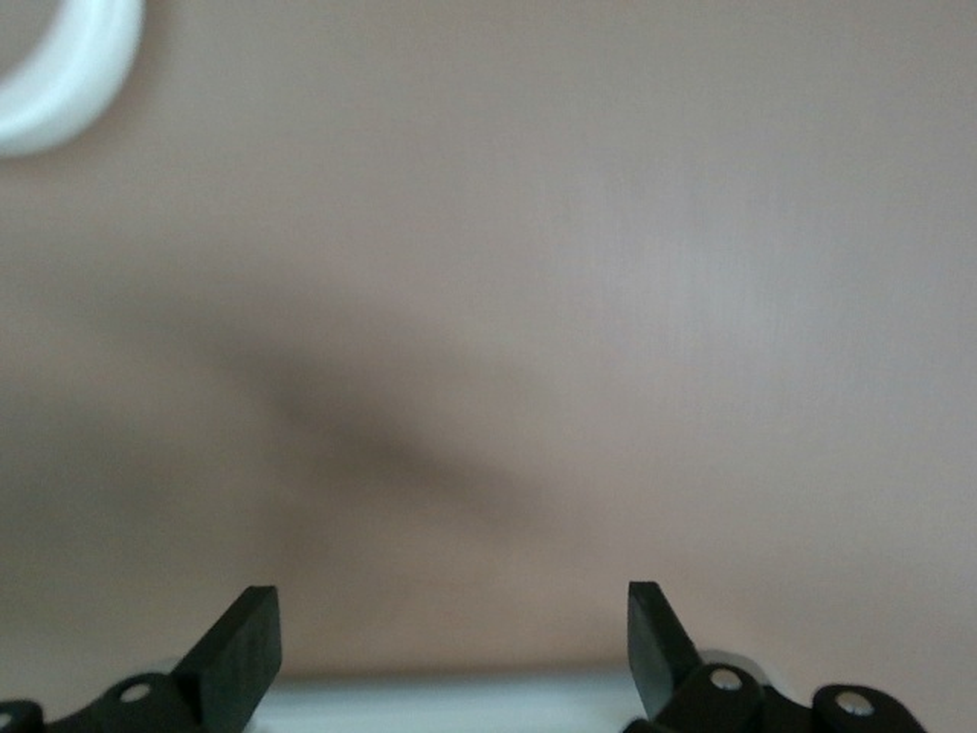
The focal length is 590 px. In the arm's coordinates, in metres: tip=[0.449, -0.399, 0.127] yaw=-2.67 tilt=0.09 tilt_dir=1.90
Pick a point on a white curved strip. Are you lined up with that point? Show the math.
White curved strip: at (77, 69)
Going straight down, the gripper lands at: (476, 450)
Offset right in the image ≈ -0.168 m
Offset up in the image ≈ 0.179 m
Image right, in the arm's axes = (cos(yaw), sin(yaw)) = (cos(-2.67), sin(-2.67)) = (-0.891, -0.454)
Image up, in the arm's axes = (-sin(yaw), cos(yaw)) = (0.454, -0.891)
Move = offset right * image right + offset up * image up = -0.168 * (-0.891, -0.454) + 0.179 * (0.454, -0.891) = (0.231, -0.083) m
Target = tip + move = (0.449, -0.399) + (0.231, -0.083) = (0.680, -0.482) m
Distance to move = sqrt(0.231^2 + (-0.083)^2) = 0.245 m
Lined up (within 0.02 m)? 0.245 >= 0.02, so no
